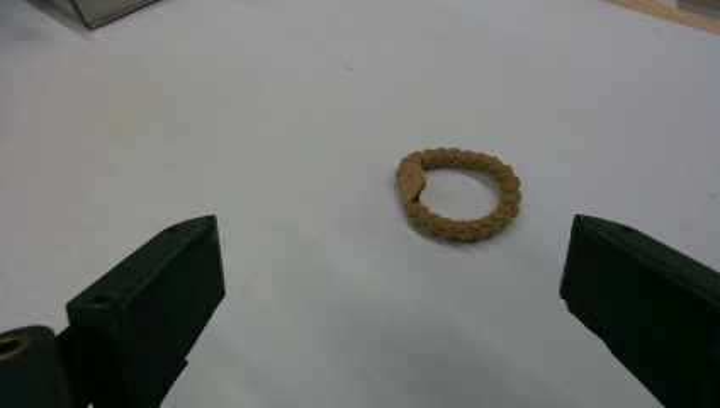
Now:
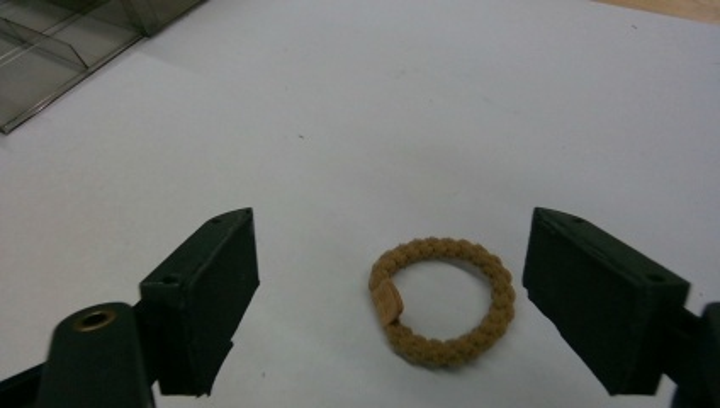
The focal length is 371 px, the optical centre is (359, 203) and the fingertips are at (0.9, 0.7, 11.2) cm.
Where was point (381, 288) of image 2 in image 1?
[407, 172]
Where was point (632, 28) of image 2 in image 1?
[654, 31]
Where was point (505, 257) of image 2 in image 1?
[515, 168]
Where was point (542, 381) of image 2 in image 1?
[536, 264]
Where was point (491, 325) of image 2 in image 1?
[498, 215]
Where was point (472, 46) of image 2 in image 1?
[507, 24]
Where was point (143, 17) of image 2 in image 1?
out of view
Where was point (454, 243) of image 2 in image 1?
[473, 154]
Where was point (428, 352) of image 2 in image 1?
[442, 225]
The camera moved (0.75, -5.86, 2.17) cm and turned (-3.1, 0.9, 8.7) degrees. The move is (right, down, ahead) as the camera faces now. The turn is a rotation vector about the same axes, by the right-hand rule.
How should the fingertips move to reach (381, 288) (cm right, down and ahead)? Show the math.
Same point in image 1: (407, 172)
Lens distortion: small
With the camera's turn undone = (407, 172) rotated by (3.1, -0.9, -8.7) degrees = (395, 145)
Shift in y = 145 - 288 = -143 px
Pixels from centre = 145 - 203 = -58 px
Depth = (focal length × move down - pixels from centre × move ahead) / shift = (371 × (-5.86) - (-58) × 2.17) / (-143) = (-2174.06 - (-125.86)) / (-143) = -2048.2 / (-143) = 14.3 cm
Right of the camera = (x - centre x) × depth / focal length = (381 - 359) × 14.3 / 371 = 0.8 cm
Down from the camera = (y - centre y) × depth / focal length = (288 - 203) × 14.3 / 371 = 3.3 cm
Offset = (right, down, depth) - fingertips = (0.8, 3.3, 14.3) - (0.9, 0.7, 11.2) = (-0.1, 2.6, 3.1) cm
Would the fingertips close on that exact spot? no
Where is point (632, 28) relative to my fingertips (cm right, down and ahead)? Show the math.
Same point in image 1: (654, 31)
Lens distortion: small
With the camera's turn undone = (654, 31) rotated by (3.1, -0.9, -8.7) degrees = (622, -35)
Shift in y = -35 - 28 = -63 px
Pixels from centre = -35 - 203 = -238 px
Depth = (focal length × move down - pixels from centre × move ahead) / shift = (371 × (-5.86) - (-238) × 2.17) / (-63) = (-2174.06 - (-516.46)) / (-63) = -1657.6 / (-63) = 26.3 cm
Right of the camera ≈ 19.6 cm
Down from the camera ≈ -12.5 cm
Offset = (right, down, depth) - fingertips = (19.6, -12.5, 26.3) - (0.9, 0.7, 11.2) = (18.7, -13.2, 15.1) cm
Would the fingertips close on that exact spot? no
